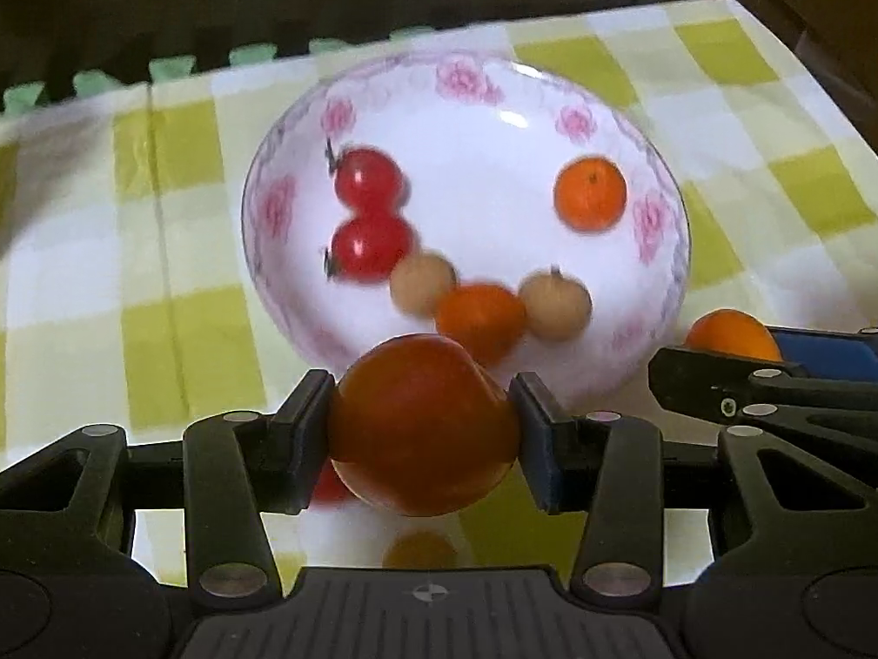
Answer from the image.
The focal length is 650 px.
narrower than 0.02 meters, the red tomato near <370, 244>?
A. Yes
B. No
B. No
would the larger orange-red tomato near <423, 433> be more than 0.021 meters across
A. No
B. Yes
B. Yes
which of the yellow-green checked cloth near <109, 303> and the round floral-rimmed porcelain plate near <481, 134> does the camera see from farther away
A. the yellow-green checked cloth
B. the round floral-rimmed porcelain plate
B. the round floral-rimmed porcelain plate
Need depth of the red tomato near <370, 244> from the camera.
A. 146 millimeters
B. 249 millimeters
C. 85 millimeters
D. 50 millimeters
B. 249 millimeters
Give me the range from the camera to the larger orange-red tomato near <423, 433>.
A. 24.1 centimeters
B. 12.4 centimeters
B. 12.4 centimeters
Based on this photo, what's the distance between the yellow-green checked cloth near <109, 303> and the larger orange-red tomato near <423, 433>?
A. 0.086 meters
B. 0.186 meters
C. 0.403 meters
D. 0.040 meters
B. 0.186 meters
